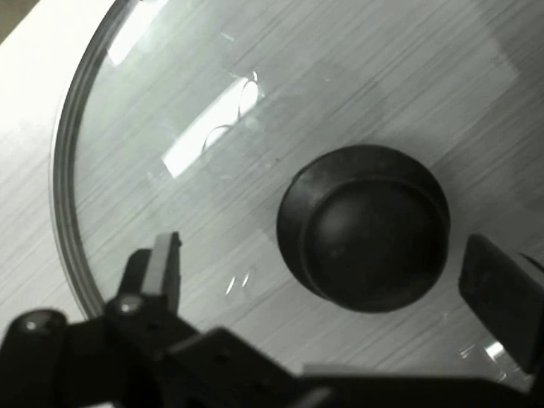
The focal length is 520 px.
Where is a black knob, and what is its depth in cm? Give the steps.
Position in the image: (363, 214)
Edge pixels: (277, 228), (449, 228)
Size in pixels = 449 - 277 = 172 px
True size ≈ 5.6 cm
Distance from the camera = focal length · true size / size in pixels = 520 · 5.6 / 172 = 16.9 cm
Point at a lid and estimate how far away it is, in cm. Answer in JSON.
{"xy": [435, 52], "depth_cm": 19.9}
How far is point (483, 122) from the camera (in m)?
0.204
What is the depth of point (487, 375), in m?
0.234
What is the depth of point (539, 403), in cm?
8.0
